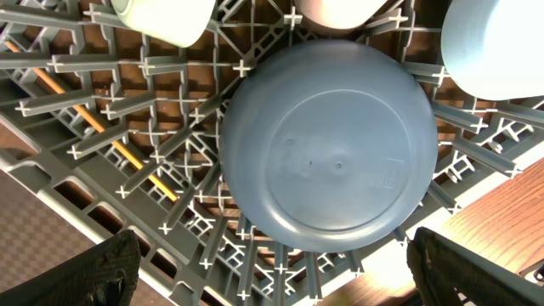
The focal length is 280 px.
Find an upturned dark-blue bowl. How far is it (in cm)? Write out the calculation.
Position in the image: (327, 144)
Edges: (252, 222), (404, 70)
Apparent size = √((404 - 252)² + (222 - 70)²) = 215 px
Real size ≈ 17.8 cm
Depth = focal length × real size / apparent size = 280 × 17.8 / 215 = 23.2 cm
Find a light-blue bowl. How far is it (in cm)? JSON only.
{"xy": [493, 42], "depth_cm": 19.4}
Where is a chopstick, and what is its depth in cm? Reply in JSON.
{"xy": [124, 150], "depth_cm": 31.6}
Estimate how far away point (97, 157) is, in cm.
32.1
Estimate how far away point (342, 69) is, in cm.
20.3
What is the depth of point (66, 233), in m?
0.39
